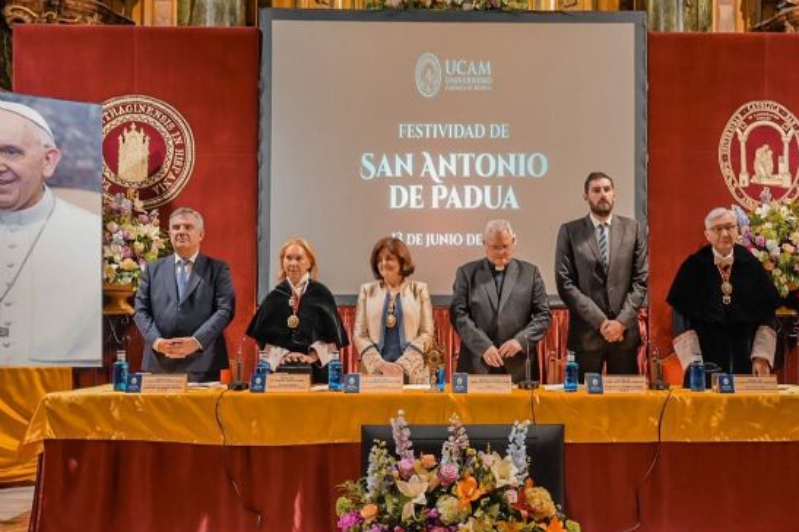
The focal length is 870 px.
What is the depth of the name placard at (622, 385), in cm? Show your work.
Opposite edges: (603, 384), (647, 383)
Real size across the view ≈ 20.1 cm
Size in the image = sqrt((647 - 603)^2 + (384 - 383)^2) = 44 px
Depth = focal length * real size / size in the image = 870 * 20.1 / 44 = 397.4 cm
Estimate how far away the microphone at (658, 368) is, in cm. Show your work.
Opposite edges: (657, 351), (657, 390)
Real size across the view ≈ 18.2 cm
Size in the image = 390 - 351 = 39 px
Depth = focal length * real size / size in the image = 870 * 18.2 / 39 = 406.0 cm
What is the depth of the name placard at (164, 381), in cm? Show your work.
Opposite edges: (141, 383), (187, 382)
Real size across the view ≈ 21.2 cm
Size in the image = sqrt((187 - 141)^2 + (383 - 382)^2) = 46 px
Depth = focal length * real size / size in the image = 870 * 21.2 / 46 = 401.0 cm
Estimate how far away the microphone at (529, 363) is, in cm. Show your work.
Opposite edges: (534, 343), (529, 388)
Real size across the view ≈ 21.3 cm
Size in the image = sqrt((534 - 529)^2 + (388 - 343)^2) = 45 px
Depth = focal length * real size / size in the image = 870 * 21.3 / 45 = 411.8 cm
